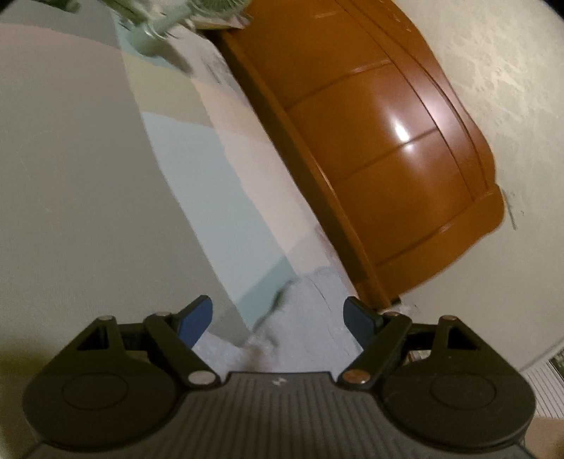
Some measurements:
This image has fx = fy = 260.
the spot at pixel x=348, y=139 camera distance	26.4 in
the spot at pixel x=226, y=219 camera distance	12.6 in
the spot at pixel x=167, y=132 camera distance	11.3 in
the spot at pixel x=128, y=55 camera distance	10.4 in
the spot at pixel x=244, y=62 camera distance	26.6 in
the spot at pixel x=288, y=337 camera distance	11.1 in
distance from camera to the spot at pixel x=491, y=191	24.9 in
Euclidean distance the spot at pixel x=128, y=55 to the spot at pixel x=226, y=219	11.4 in
